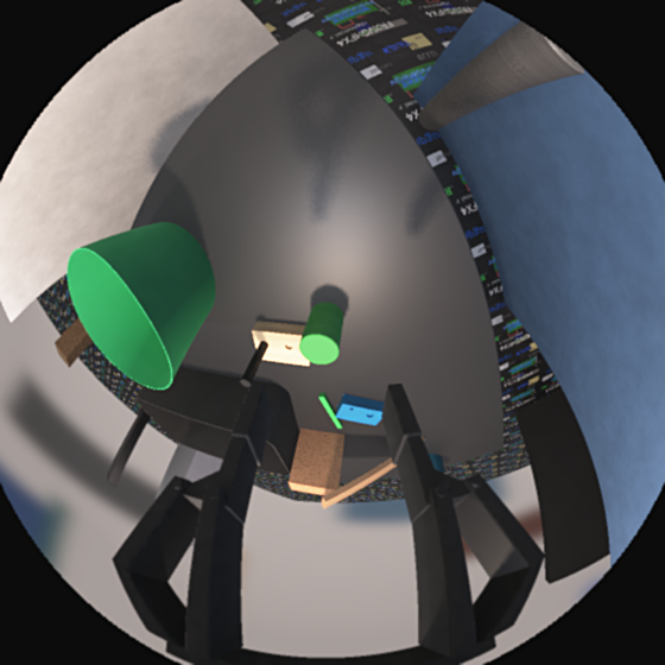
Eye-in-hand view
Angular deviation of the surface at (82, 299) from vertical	7 deg
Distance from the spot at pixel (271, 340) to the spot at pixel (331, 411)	17.9 cm
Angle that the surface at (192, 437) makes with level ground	90 deg
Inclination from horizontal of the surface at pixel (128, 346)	82 deg
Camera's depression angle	51 deg
